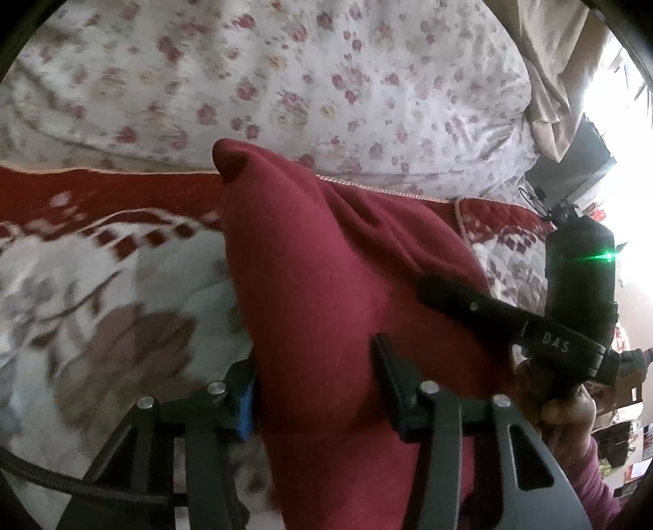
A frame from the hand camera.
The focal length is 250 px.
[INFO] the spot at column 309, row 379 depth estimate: 9 centimetres.
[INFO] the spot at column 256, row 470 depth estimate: 13 centimetres.
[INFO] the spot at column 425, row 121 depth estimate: 38 centimetres.
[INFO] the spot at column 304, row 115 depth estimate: 30 centimetres.
